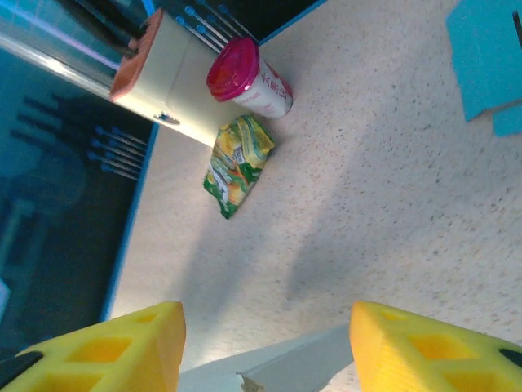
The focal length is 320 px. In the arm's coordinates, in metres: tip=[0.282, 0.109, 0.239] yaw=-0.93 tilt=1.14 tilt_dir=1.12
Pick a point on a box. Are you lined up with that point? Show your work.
Box: at (285, 368)
Spot straight below the gripper: (485, 345)
Gap right in the image ≈ -0.082 m
Gap up in the image ≈ -0.014 m
Image right, in the arm's axes = (cos(yaw), sin(yaw)) = (cos(-0.93), sin(-0.93)) = (0.598, -0.802)
Image up, in the arm's axes = (-sin(yaw), cos(yaw)) = (0.802, 0.598)
Move = gap right * image right + gap up * image up = -0.082 * (0.598, -0.802) + (-0.014) * (0.802, 0.598) = (-0.060, 0.057) m
Target = tip + move = (0.282, 0.109) + (-0.060, 0.057) = (0.222, 0.166) m
Length of the move = sqrt((-0.060)^2 + 0.057^2) = 0.083 m
Lined up (within 0.02 m)? 0.083 >= 0.02, so no
